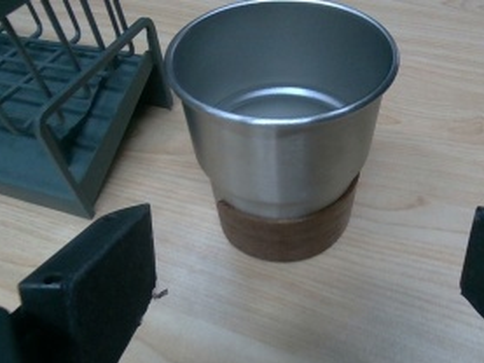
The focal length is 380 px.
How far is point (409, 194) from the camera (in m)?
0.193
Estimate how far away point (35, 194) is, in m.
0.191
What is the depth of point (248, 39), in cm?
15.7
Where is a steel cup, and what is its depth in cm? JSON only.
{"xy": [282, 123], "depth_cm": 10.4}
